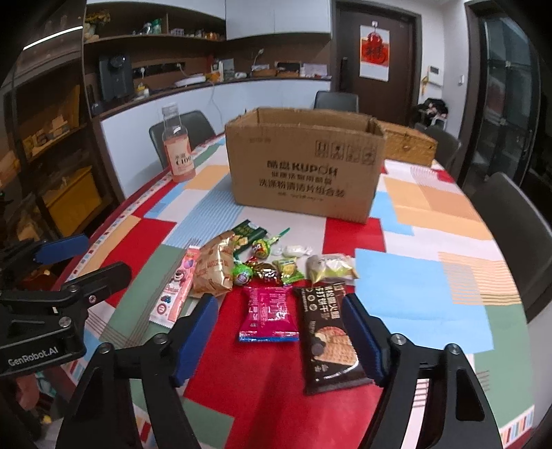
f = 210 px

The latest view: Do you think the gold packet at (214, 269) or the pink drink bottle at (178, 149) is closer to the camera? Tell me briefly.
Pretty sure it's the gold packet.
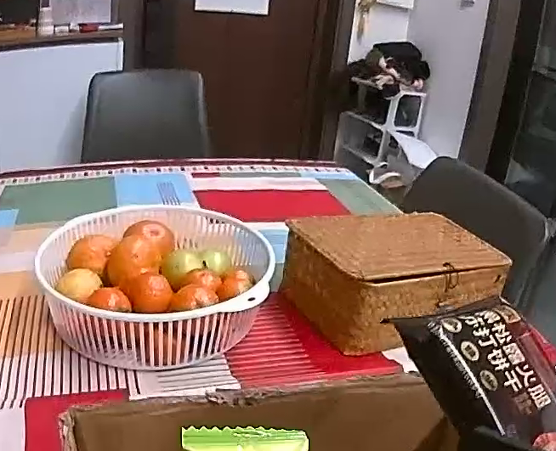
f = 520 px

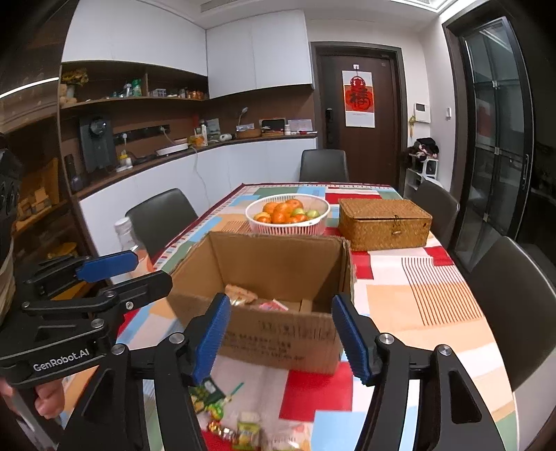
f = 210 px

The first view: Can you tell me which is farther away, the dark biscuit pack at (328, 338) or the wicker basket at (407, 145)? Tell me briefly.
Probably the wicker basket.
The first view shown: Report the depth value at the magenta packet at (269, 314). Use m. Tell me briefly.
Maybe 0.199 meters.
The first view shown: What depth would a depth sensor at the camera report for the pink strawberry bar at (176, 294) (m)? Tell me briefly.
0.230 meters from the camera.
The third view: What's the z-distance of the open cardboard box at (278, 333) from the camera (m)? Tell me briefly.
0.219 meters or so.
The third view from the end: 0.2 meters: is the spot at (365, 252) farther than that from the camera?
yes
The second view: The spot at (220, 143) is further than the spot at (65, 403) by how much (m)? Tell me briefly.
Roughly 2.082 meters.
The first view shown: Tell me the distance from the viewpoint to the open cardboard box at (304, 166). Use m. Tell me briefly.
Around 0.290 meters.
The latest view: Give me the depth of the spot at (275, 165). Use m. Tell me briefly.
Roughly 1.975 meters from the viewpoint.
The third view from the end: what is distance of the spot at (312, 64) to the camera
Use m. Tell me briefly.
It's roughly 1.624 meters from the lens.
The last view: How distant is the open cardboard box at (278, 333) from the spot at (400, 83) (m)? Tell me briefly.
About 2.478 meters.
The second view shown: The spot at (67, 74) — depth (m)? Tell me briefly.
It's roughly 1.708 meters from the lens.
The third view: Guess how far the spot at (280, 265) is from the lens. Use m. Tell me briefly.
It's about 0.355 meters away.
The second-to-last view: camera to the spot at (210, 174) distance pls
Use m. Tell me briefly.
It's roughly 1.056 meters from the lens.
